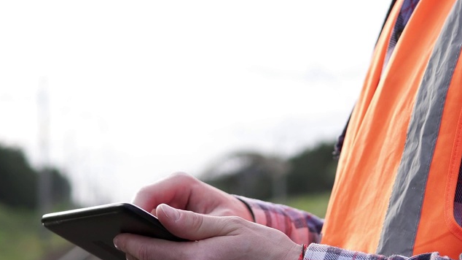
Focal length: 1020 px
Say the depth of the tablet computer at column 105, row 231. Use inches. Digits only. -> 32.3
What is the distance between the camera and the point at column 413, row 132, in inches? Digits only. -> 30.1
Depth of the point at column 452, row 128 from the viewer, in inches? Digits only. -> 29.0
distance from camera to the point at column 436, row 211, in inches? Digits only. -> 28.9
The point at column 380, row 196 — depth, in inches? Digits only. -> 30.6
Find the real distance, not the image one, between the tablet computer at column 105, row 231 and the point at column 436, row 211. Use inches. Digits only. -> 10.5
